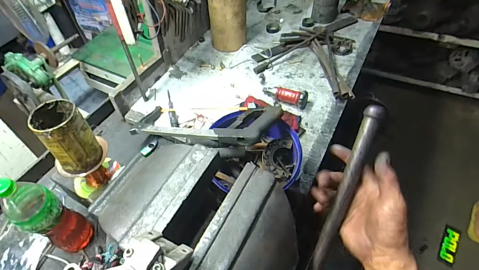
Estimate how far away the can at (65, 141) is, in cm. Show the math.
Endpoints: (42, 104), (94, 168)
Physical span ~ 14.4 cm
Span in pixels = sqrt((94 - 42)**2 + (168 - 104)**2) = 82 px
Focal length ~ 290 px
Depth = focal length * physical span / span in pixels = 290 * 14.4 / 82 = 50.9 cm
